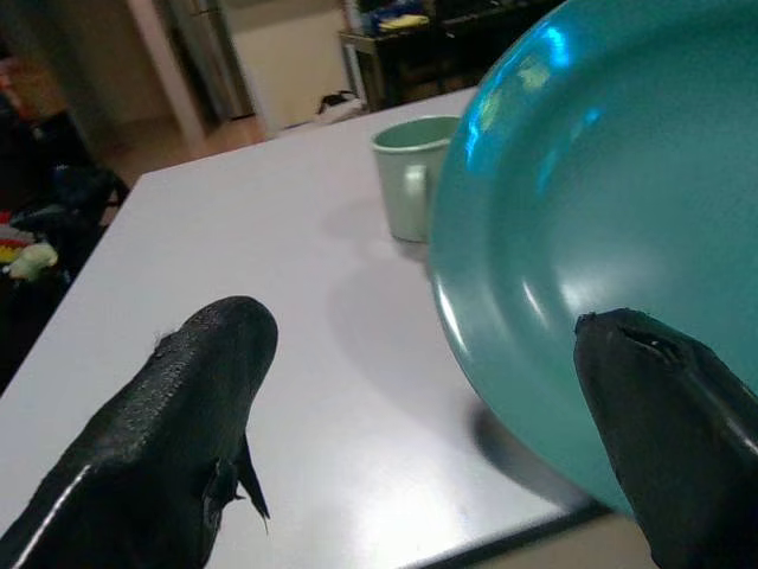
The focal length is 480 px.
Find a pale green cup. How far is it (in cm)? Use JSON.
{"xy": [415, 168], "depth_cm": 32.3}
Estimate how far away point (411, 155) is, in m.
0.324
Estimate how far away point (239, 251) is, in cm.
42.6
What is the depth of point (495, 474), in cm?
20.2
